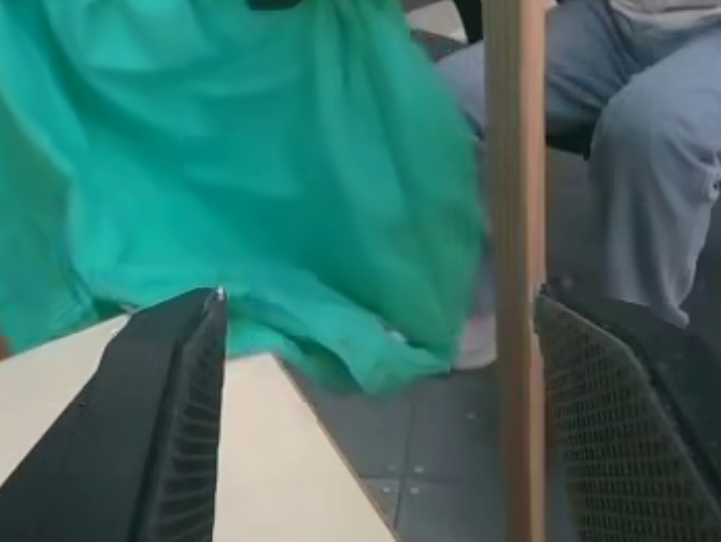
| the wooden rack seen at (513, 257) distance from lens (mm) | 651 |
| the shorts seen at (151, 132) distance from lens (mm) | 435 |
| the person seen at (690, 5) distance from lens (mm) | 985 |
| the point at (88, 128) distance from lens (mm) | 432 |
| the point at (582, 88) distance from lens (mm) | 1028 |
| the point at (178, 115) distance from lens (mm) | 432 |
